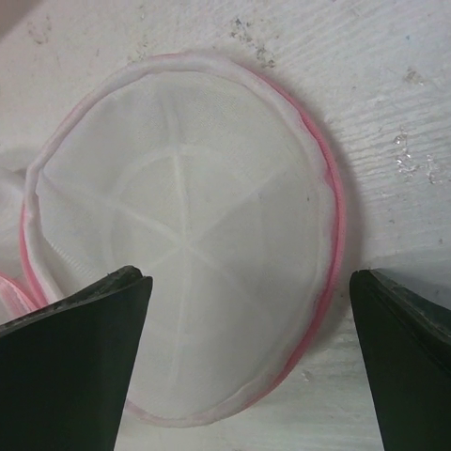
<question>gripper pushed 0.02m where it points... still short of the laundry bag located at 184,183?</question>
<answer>Yes.</answer>
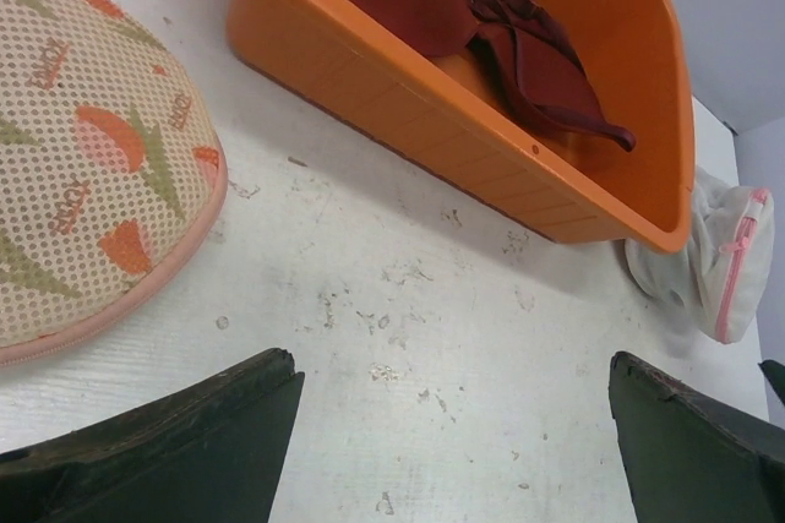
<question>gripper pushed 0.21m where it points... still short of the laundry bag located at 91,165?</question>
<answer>No.</answer>
